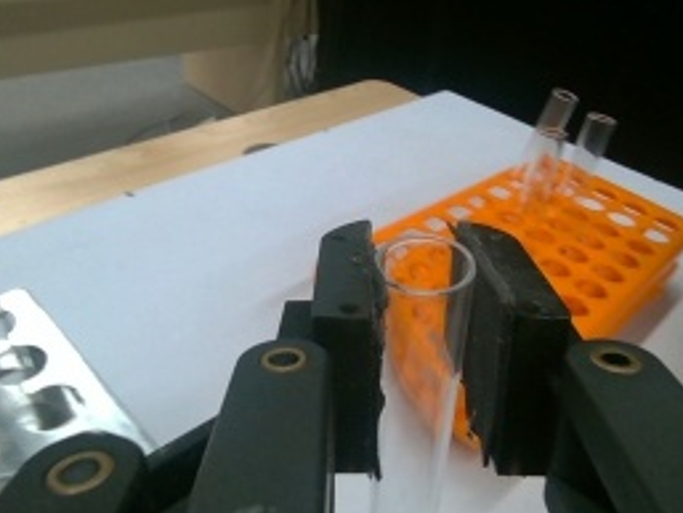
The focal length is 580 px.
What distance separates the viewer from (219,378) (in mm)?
292

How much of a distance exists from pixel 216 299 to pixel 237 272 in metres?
0.027

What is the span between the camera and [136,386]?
28.2 centimetres

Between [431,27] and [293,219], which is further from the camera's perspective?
[431,27]

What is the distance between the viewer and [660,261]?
33.6 cm

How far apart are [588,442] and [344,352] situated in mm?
33

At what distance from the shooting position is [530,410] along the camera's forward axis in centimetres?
8.2

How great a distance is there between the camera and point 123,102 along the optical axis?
212.6 centimetres

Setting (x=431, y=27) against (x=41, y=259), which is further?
(x=431, y=27)

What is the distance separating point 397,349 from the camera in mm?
88

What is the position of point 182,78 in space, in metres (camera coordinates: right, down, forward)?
(-0.645, -0.722, 2.359)

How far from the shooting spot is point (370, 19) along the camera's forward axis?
144.8 centimetres

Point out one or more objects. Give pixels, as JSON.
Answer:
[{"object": "clear glass test tube", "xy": [413, 394]}]

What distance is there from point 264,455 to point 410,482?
5.0 cm

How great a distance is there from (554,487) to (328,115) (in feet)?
1.860

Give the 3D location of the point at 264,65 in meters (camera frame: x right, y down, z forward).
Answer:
(-0.253, -0.630, 1.910)

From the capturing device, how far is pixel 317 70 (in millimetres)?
1568

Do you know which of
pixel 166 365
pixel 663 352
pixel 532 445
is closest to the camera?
pixel 532 445
